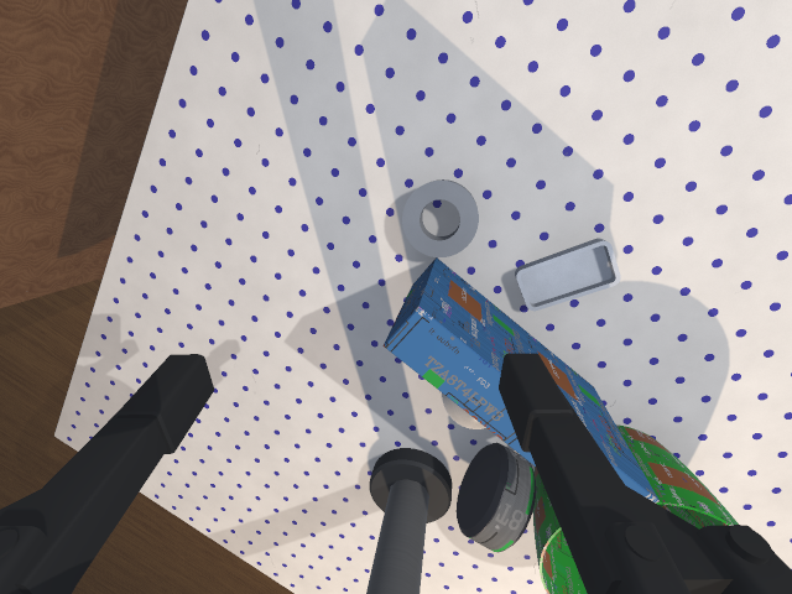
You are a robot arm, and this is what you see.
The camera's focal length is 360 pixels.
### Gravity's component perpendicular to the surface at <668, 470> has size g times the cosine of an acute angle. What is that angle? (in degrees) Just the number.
85

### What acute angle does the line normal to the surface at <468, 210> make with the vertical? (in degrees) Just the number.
0

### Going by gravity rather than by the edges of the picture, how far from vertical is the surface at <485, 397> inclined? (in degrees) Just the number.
90

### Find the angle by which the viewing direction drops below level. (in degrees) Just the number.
68

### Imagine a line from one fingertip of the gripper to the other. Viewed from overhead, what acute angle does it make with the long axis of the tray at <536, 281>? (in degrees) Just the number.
25

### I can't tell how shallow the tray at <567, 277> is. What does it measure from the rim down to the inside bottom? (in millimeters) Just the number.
8

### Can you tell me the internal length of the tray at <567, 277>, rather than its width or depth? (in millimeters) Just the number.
66

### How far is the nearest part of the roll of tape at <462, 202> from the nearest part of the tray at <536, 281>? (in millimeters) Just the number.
47

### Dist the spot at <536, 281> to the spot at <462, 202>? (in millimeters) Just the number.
93

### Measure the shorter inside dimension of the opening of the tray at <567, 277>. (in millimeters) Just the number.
32

